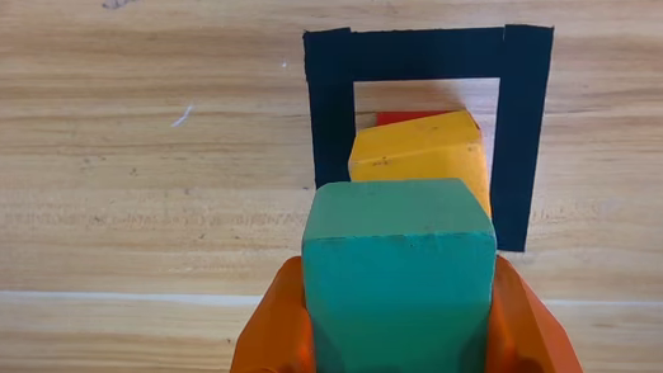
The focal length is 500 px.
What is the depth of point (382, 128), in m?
0.194
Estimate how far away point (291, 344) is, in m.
0.103
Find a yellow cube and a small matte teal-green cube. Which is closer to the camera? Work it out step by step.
Yellow cube: pixel (440, 146), depth ≈ 16.5 cm
Small matte teal-green cube: pixel (400, 254), depth ≈ 10.7 cm
Compare the depths: 10.7 < 16.5
Answer: small matte teal-green cube
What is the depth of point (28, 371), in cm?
30.3
